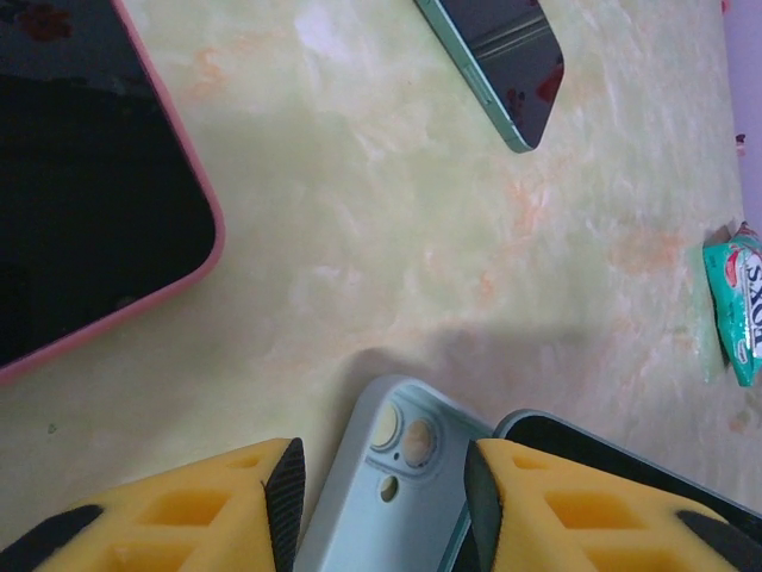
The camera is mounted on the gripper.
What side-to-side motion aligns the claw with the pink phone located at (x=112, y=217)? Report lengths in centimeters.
5.2 centimeters left.
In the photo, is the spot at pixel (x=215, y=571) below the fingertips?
Yes.
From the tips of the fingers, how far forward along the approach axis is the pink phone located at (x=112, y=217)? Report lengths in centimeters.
1.4 centimeters.
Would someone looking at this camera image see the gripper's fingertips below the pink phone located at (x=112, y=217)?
Yes.
